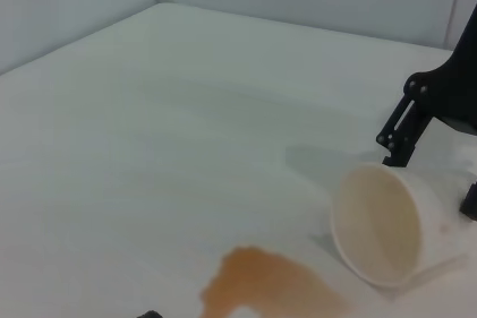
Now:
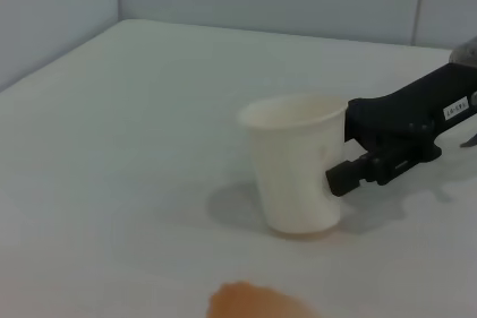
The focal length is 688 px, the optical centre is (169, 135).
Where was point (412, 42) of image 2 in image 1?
[445, 45]
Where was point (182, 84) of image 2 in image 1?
[213, 66]
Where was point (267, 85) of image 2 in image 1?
[296, 74]
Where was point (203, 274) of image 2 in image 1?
[217, 236]
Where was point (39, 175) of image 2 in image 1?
[68, 136]
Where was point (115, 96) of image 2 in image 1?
[146, 72]
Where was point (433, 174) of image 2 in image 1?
[451, 168]
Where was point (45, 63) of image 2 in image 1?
[82, 36]
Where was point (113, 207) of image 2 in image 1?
[137, 170]
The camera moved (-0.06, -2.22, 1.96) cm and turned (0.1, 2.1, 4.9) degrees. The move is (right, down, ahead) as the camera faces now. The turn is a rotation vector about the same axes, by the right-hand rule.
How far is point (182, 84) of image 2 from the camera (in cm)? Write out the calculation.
Same point in image 1: (213, 66)
Lens distortion: small
With the camera's turn undone = (213, 66) rotated by (-0.1, -2.1, -4.9) degrees = (182, 65)
Parallax in y = 65 - 84 = -19 px
Pixels from centre = 65 - 135 = -70 px
Depth = (focal length * move down - pixels from centre * move ahead) / parallax = (688 * (-2.22) - (-70) * 1.96) / (-19) = (-1527.36 - (-137.2)) / (-19) = -1390.16 / (-19) = 73.2 cm
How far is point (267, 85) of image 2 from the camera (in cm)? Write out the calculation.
Same point in image 1: (296, 74)
Lens distortion: small
With the camera's turn undone = (296, 74) rotated by (-0.1, -2.1, -4.9) degrees = (265, 66)
Parallax in y = 66 - 85 = -19 px
Pixels from centre = 66 - 135 = -69 px
Depth = (focal length * move down - pixels from centre * move ahead) / parallax = (688 * (-2.22) - (-69) * 1.96) / (-19) = (-1527.36 - (-135.24)) / (-19) = -1392.12 / (-19) = 73.3 cm
